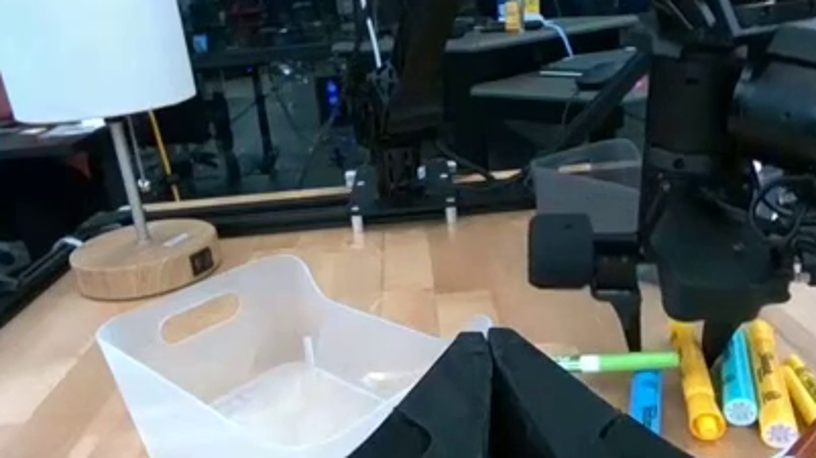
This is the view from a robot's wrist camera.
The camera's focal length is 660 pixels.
If I nudge the gripper to the left, will it move toward the yellow marker at pixel (696, 383)?
Answer: no
Relative to the green marker at pixel (633, 361), is the gripper on the left side?
Answer: yes
From the gripper's fingertips, is the teal marker at pixel (737, 371) farther than 200 mm away in a straight line?
Answer: yes
